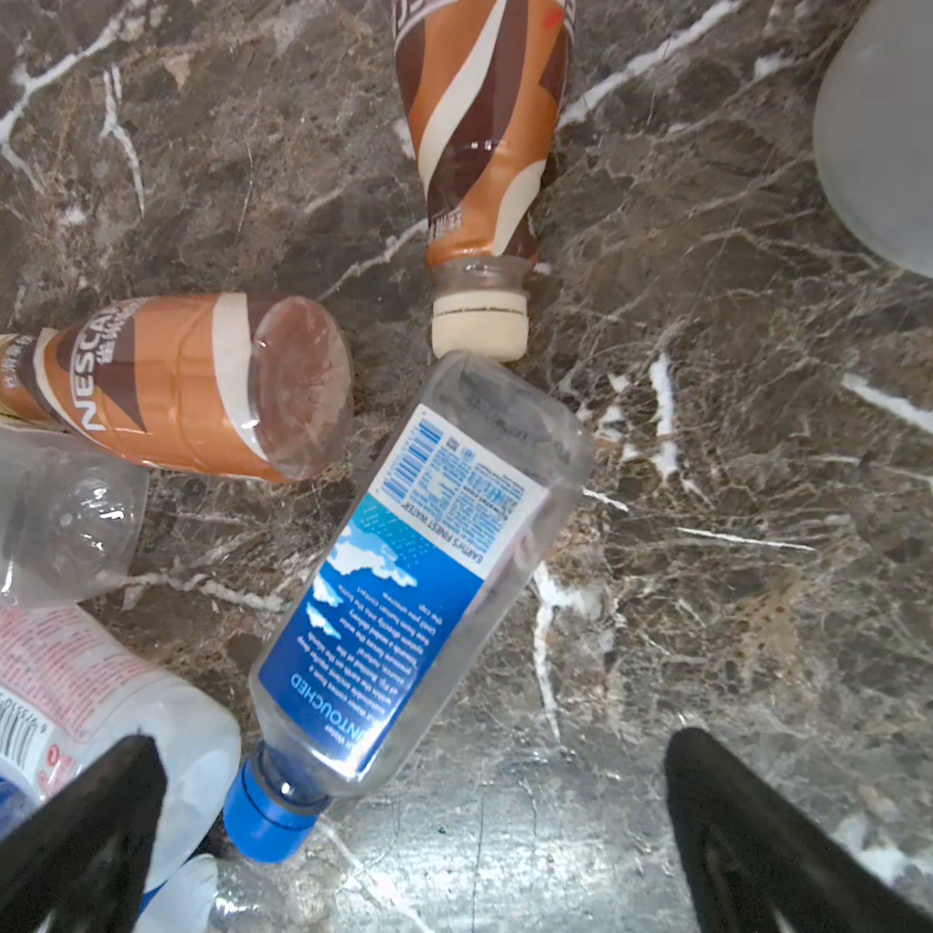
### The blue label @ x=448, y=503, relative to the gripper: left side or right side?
right

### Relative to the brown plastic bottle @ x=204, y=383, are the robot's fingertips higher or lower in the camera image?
lower

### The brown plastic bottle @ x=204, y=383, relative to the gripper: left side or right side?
left

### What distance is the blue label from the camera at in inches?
6 inches

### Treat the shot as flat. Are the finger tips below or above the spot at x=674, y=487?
below

